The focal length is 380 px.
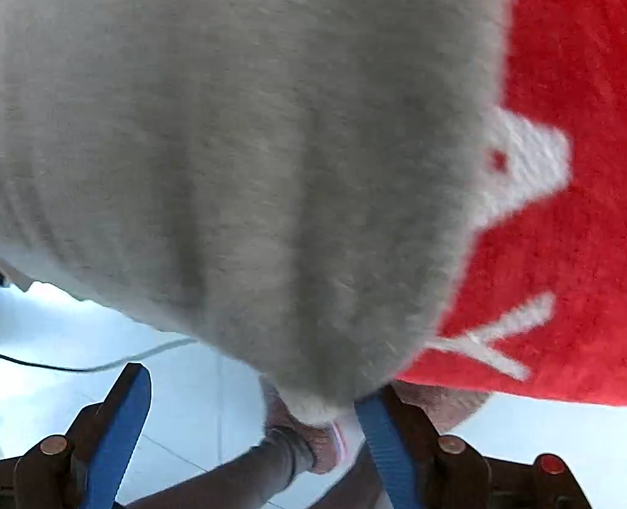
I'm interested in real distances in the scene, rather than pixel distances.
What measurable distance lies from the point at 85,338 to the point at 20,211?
1107 mm

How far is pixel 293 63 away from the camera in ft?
0.219

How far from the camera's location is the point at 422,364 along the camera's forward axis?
3.57 inches

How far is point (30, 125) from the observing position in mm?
114

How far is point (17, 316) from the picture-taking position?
134.0cm

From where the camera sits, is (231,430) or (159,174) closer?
(159,174)

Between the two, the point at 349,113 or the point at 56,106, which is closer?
the point at 349,113

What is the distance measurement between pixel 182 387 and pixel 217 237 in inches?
33.13

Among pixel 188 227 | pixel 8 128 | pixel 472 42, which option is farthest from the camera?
pixel 8 128

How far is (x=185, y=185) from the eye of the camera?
8.9 centimetres

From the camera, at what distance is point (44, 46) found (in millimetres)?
103

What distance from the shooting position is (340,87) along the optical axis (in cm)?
6.5

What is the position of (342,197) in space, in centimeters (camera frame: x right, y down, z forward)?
(0.6, -1.1, 7.5)

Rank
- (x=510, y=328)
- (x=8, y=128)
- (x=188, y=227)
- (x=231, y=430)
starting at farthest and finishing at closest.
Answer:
(x=231, y=430) > (x=8, y=128) > (x=188, y=227) > (x=510, y=328)

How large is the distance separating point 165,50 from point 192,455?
0.970 metres

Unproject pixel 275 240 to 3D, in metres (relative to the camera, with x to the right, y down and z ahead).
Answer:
(-0.009, -0.003, 0.085)

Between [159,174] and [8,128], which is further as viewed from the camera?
[8,128]

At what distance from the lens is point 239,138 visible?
0.254ft

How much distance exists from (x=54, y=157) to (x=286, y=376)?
11.1 centimetres

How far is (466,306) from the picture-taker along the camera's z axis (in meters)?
0.075

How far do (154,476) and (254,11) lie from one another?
1.202 metres

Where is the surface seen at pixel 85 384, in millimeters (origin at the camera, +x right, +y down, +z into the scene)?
(-757, 442, 1044)

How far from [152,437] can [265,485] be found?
1.991 ft
